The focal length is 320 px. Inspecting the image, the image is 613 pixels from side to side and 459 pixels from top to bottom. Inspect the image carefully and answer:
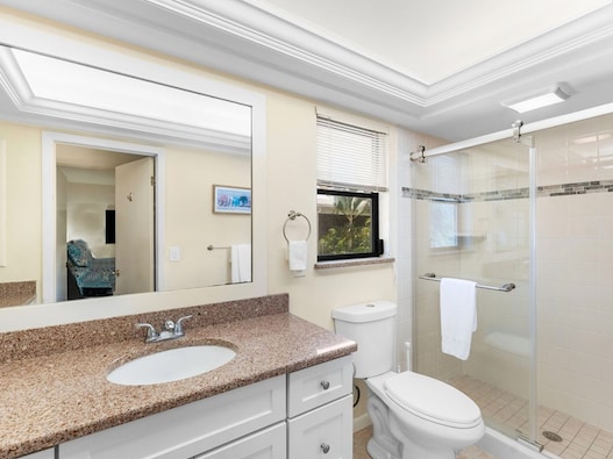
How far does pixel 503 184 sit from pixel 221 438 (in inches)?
77.4

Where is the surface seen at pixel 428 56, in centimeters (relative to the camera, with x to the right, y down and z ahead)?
(65, -93, 170)

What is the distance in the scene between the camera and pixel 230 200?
1.59 meters

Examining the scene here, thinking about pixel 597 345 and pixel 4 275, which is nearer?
pixel 4 275

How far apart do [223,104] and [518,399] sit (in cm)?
238

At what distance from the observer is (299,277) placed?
5.98ft

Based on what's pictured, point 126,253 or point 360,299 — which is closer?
point 126,253

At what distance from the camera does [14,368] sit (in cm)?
106

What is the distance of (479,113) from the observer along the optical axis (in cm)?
207

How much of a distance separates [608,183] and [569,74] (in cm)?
95

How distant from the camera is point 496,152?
1.97m

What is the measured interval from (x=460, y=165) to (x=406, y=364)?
56.4 inches

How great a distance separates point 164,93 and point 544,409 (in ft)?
10.1

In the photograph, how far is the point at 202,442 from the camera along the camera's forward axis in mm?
960

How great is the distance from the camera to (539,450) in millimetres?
1767

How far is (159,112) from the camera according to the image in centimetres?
144

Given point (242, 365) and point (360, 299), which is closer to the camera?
point (242, 365)

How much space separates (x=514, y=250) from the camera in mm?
1877

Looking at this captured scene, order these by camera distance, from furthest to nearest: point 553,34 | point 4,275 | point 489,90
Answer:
point 489,90 → point 553,34 → point 4,275

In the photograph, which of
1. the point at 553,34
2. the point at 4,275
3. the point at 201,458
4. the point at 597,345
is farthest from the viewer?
the point at 597,345

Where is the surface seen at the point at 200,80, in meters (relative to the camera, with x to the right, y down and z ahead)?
(-0.50, -0.70, 1.50)

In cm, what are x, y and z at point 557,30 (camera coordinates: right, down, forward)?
(107, -85, 136)

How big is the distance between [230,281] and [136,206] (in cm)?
55
